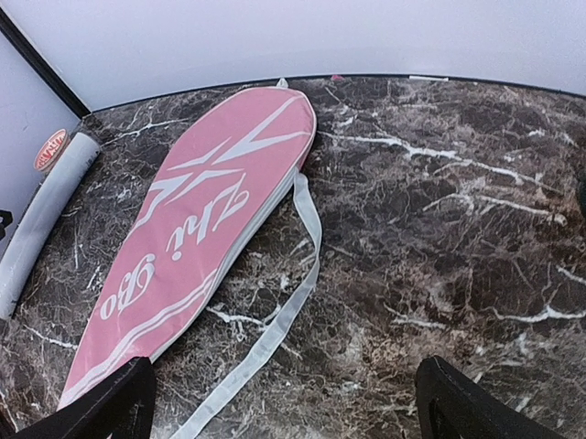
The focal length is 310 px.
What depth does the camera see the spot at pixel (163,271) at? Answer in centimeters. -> 32.9
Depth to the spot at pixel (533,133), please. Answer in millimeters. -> 298
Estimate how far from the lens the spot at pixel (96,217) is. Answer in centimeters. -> 46.4
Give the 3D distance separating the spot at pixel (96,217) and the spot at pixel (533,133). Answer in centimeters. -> 65.8
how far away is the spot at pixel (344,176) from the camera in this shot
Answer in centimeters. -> 35.0
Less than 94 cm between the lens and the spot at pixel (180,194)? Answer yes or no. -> Yes
